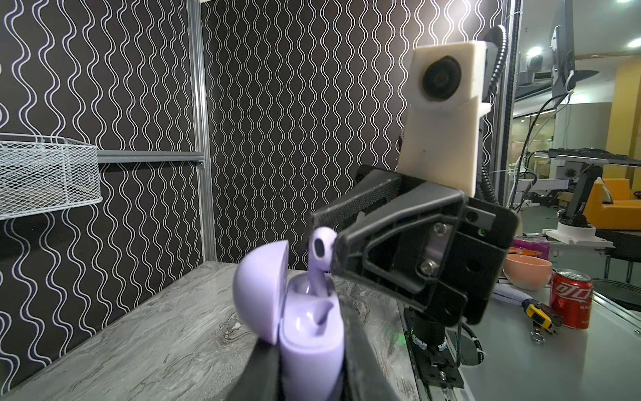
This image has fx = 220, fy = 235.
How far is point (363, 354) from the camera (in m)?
0.066
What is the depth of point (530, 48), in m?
0.611
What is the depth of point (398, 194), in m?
0.150
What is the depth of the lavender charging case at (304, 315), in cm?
7.3
